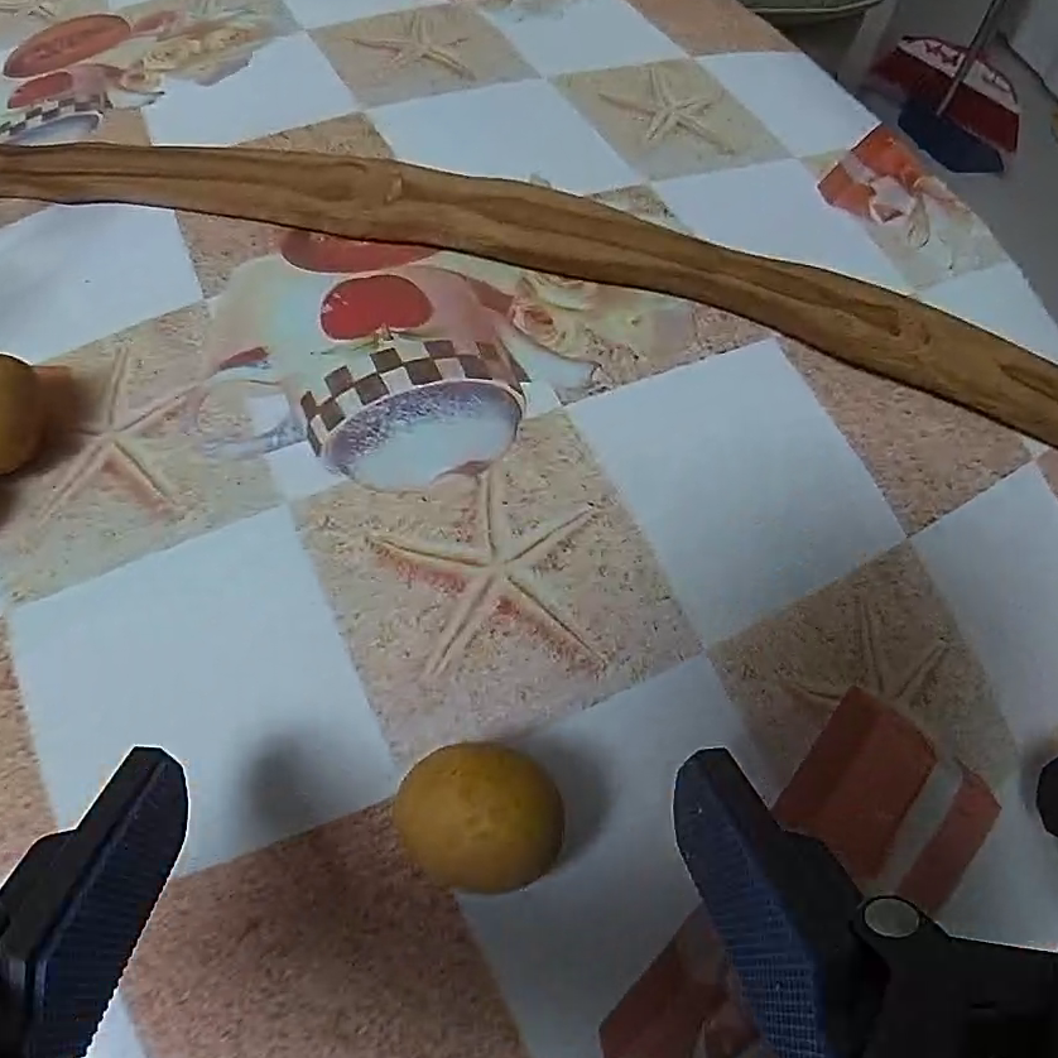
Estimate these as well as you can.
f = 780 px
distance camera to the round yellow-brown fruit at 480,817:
0.12 meters
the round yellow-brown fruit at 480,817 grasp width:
0.03 meters
